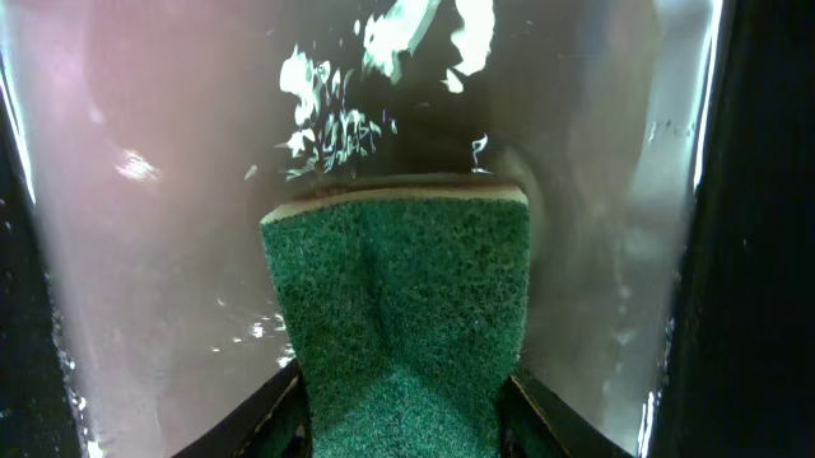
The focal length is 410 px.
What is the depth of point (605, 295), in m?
0.112
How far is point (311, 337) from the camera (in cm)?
8.4
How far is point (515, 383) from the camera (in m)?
0.080
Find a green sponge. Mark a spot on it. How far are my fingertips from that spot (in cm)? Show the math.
Where the fingertips would meet: pixel (403, 378), depth ≈ 9.5 cm
Green sponge: pixel (397, 260), depth ≈ 8.0 cm
Ahead = object depth − fingertip depth = 8.0 − 9.5 = -1.5 cm
Right of the fingertips ≈ -0.1 cm
Down from the fingertips ≈ -2.9 cm
Total distance = √(ahead² + right² + down²) = √((-1.5)² + (-0.1)² + (-2.9)²) = 3.3 cm
